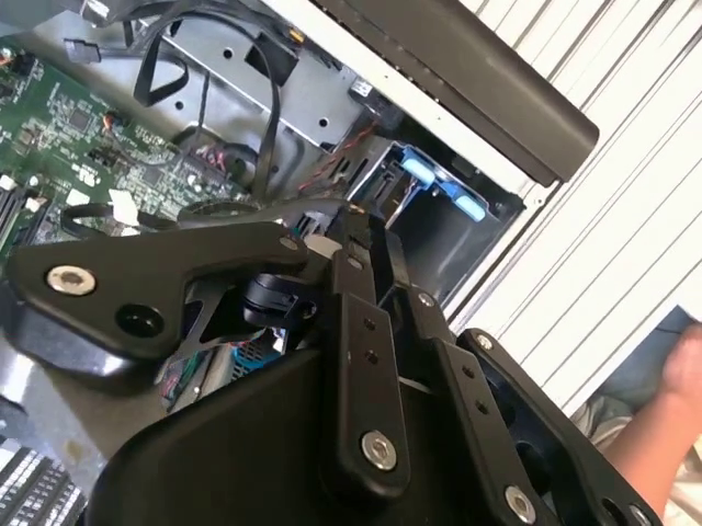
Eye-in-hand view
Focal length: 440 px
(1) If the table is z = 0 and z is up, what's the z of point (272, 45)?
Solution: ~96mm
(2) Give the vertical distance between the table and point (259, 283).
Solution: ~251mm
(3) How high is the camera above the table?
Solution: ~348mm
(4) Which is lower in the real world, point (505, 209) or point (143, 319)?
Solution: point (505, 209)
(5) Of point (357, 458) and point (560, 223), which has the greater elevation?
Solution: point (357, 458)
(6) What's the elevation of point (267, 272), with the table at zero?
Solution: ~250mm
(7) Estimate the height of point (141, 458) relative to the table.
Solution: ~303mm
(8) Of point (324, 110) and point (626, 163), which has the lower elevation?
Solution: point (626, 163)
